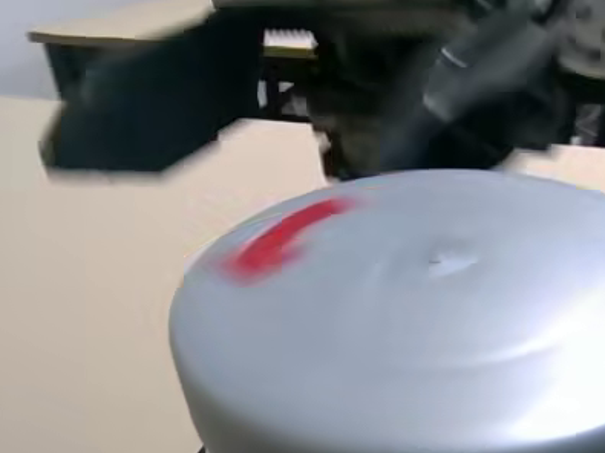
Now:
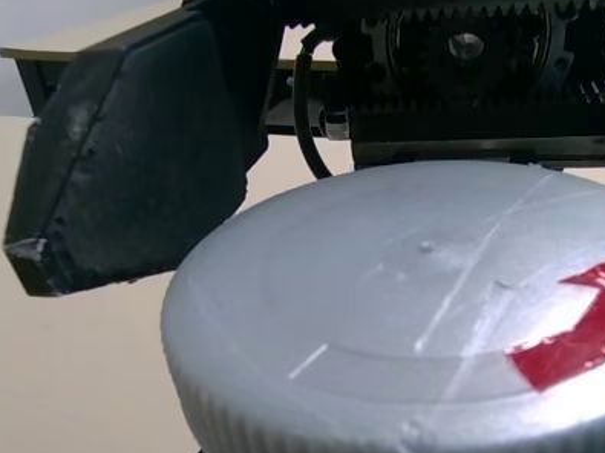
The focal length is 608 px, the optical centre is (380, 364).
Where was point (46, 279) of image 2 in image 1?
moved
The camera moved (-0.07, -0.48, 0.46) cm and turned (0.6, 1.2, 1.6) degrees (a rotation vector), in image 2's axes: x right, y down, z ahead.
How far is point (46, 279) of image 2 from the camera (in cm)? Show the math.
Same point in image 1: it moved, so can't triangulate
Depth ≈ 7.8 cm
